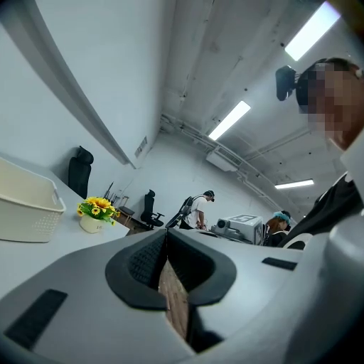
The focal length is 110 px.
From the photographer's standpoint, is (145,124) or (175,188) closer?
(145,124)

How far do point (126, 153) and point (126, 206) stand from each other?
65.77 inches

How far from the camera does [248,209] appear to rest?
373.9 centimetres

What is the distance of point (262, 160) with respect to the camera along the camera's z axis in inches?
119.06

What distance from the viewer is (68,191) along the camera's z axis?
54.1cm

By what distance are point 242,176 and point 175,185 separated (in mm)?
2185

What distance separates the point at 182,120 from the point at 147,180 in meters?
1.977

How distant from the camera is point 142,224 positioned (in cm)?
281.3

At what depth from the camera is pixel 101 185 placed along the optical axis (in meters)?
1.725

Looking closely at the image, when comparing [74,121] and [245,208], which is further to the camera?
[245,208]

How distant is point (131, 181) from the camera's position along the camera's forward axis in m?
2.913

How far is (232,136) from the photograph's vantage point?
106.00 inches

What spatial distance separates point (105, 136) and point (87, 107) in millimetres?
573

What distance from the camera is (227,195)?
140.93 inches

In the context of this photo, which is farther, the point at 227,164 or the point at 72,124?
the point at 227,164

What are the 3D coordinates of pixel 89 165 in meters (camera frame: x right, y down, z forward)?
(-1.162, -0.211, 1.068)

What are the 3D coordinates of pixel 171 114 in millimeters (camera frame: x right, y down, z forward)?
(-244, -1737, 2459)
